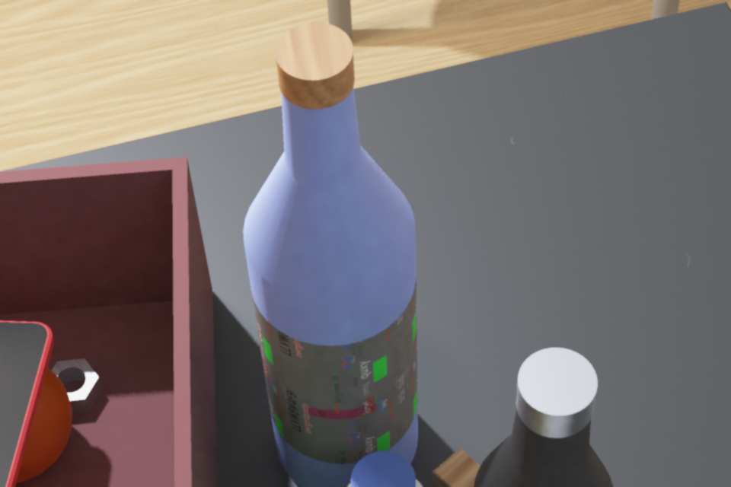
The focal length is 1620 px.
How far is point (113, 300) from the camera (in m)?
0.912
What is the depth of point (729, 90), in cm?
100.1
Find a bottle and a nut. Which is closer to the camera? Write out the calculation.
Bottle: at (332, 276), depth ≈ 68.8 cm
Nut: at (82, 374), depth ≈ 88.0 cm
Depths: 68.8 < 88.0
Answer: bottle
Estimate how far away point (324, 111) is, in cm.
63.1
